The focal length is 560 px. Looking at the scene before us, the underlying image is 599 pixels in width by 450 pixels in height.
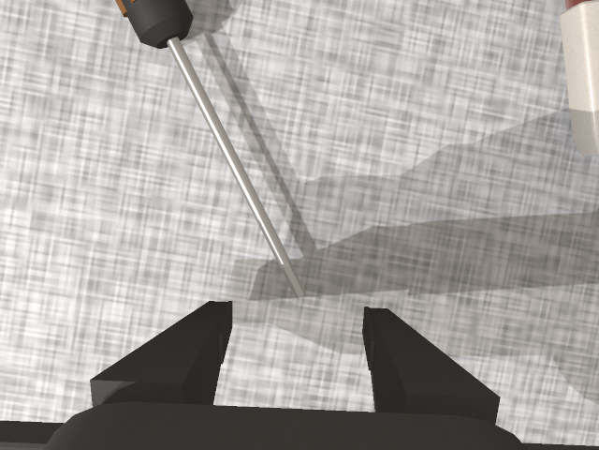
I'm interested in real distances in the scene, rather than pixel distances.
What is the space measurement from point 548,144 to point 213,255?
0.330 ft

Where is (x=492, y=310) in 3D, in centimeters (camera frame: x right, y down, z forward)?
(5.6, 2.5, 16.4)

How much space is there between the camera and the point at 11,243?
15.0 cm

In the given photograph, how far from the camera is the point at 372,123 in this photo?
0.512ft

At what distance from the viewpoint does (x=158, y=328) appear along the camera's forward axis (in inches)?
6.10

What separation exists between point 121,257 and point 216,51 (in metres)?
0.061

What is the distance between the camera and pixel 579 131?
0.157 meters

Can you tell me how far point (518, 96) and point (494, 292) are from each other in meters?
0.057

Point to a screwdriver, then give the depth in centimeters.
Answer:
(168, 31), 13.7 centimeters

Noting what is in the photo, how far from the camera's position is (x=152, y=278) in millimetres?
154

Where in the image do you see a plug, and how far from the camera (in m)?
(582, 70), 0.151 m

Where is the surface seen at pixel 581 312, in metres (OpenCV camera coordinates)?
(0.084, 0.026, 0.166)

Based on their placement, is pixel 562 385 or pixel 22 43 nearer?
pixel 22 43

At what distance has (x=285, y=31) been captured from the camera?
0.499 feet

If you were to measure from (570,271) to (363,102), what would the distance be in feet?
0.257

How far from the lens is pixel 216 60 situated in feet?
0.495

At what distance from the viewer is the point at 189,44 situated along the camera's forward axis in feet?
0.492
